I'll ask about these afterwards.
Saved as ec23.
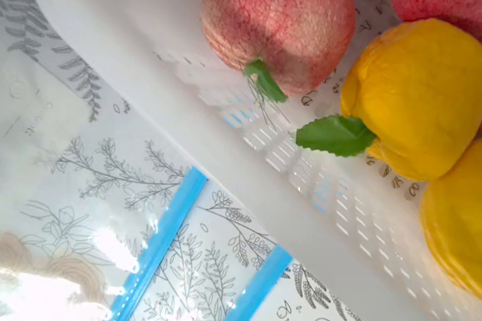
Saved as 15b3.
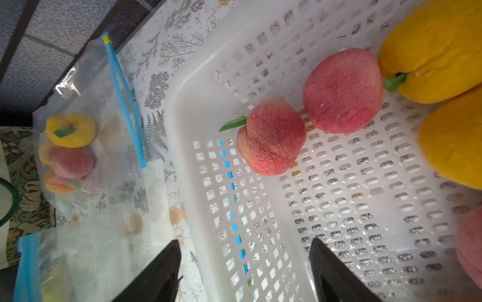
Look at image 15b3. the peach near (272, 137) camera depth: 5.6in
